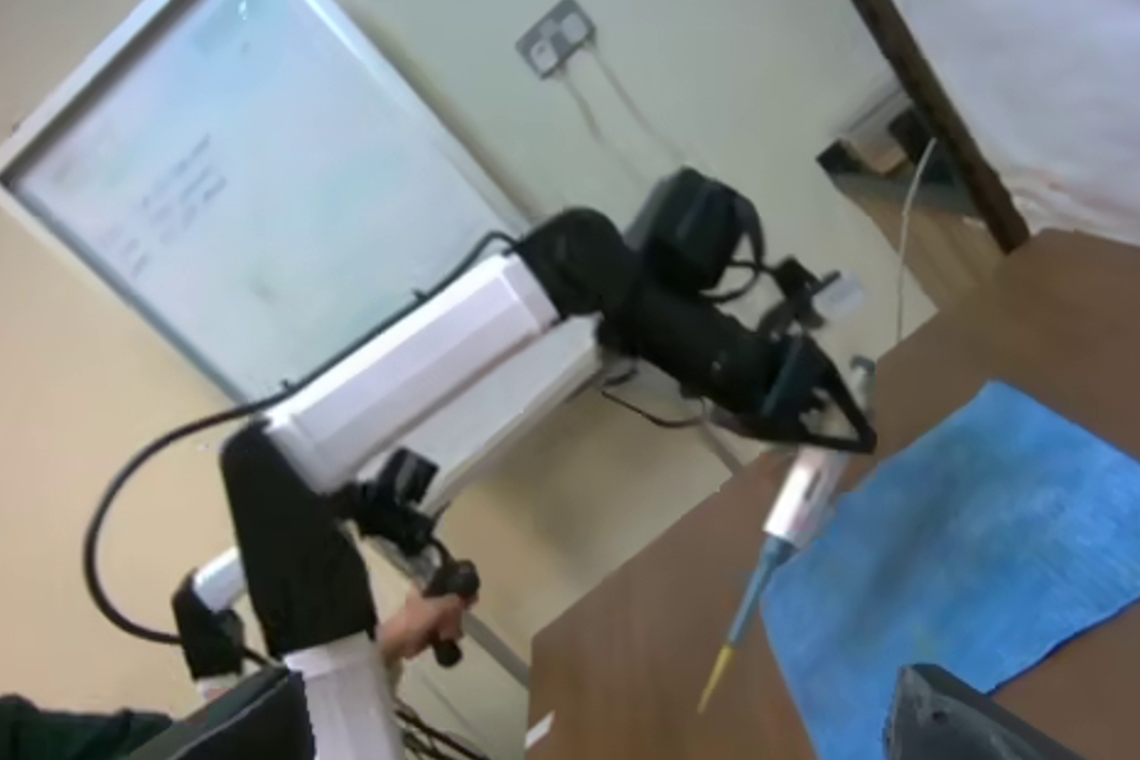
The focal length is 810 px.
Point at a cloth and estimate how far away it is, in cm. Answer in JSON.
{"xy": [1008, 532], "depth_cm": 60.9}
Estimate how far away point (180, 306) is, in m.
1.471
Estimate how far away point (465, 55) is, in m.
1.605
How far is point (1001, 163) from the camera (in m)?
0.894
